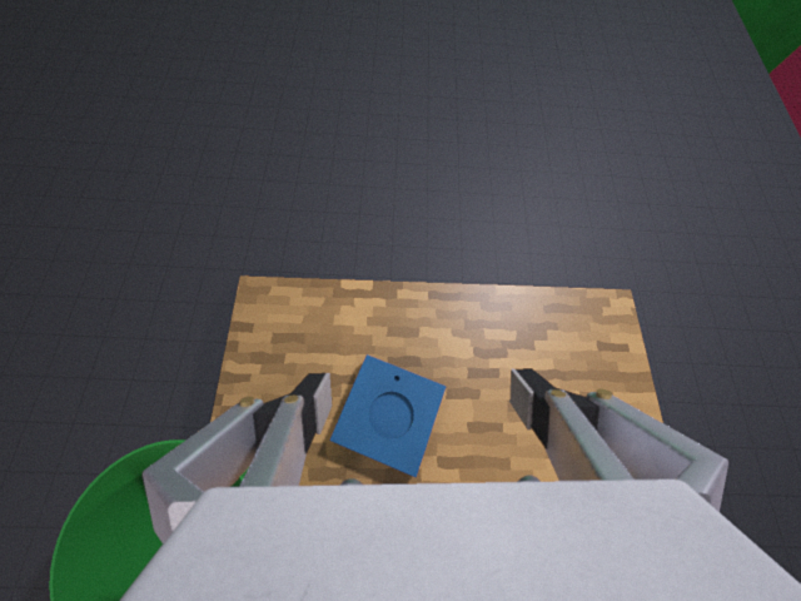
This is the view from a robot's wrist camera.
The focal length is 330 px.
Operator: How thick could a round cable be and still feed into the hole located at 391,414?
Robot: about 4 centimetres
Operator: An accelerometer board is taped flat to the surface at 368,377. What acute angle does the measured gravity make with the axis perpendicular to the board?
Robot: about 0°
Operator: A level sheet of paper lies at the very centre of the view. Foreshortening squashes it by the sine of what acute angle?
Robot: about 70°
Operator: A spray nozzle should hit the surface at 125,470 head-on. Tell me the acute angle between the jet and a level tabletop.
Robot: about 5°
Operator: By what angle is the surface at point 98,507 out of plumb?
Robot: about 6°
